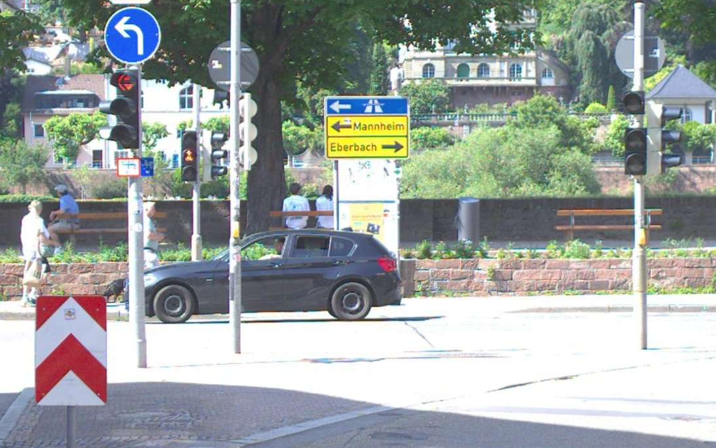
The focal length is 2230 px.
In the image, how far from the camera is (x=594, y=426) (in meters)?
18.2

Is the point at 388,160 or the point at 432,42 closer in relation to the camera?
the point at 388,160

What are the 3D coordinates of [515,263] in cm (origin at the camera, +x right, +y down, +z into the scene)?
(279, 69, 3978)

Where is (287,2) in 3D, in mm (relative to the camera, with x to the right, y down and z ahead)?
(-1430, -4473, 45477)

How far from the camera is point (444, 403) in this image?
65.2ft

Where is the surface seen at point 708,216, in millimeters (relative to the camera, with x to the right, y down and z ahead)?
(7843, -178, 49948)

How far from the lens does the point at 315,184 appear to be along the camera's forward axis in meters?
42.1

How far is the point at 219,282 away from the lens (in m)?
33.6

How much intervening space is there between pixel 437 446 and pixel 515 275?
2348 centimetres

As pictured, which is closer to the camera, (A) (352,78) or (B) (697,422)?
(B) (697,422)

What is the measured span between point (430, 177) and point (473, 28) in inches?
171

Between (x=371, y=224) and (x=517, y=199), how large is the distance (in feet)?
32.4

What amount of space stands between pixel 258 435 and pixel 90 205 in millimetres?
24902

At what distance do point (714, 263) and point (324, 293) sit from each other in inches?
368

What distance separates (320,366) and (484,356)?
101 inches

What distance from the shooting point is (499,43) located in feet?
142

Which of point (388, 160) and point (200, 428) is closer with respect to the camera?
point (200, 428)

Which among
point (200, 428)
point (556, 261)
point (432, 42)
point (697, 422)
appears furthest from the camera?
point (432, 42)

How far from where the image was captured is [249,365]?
23526mm

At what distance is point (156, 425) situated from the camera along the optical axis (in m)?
17.2

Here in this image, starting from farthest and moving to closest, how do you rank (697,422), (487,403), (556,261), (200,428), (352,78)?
(352,78) > (556,261) > (487,403) > (697,422) > (200,428)

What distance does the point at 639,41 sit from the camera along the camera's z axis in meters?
26.7

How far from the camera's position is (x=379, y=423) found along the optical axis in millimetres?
18334
